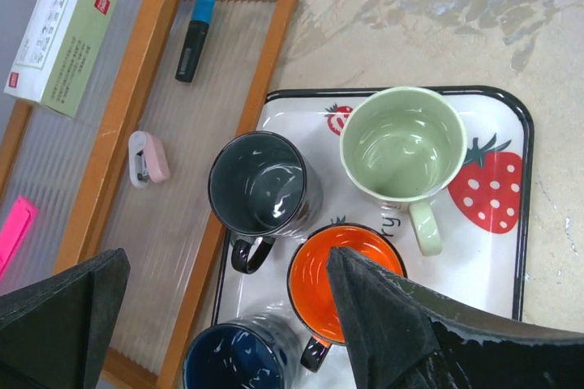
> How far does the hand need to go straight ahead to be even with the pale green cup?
Approximately 183 mm
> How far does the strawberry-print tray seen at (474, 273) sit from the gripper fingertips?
Approximately 254 mm
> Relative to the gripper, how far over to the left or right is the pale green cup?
Right 156 mm
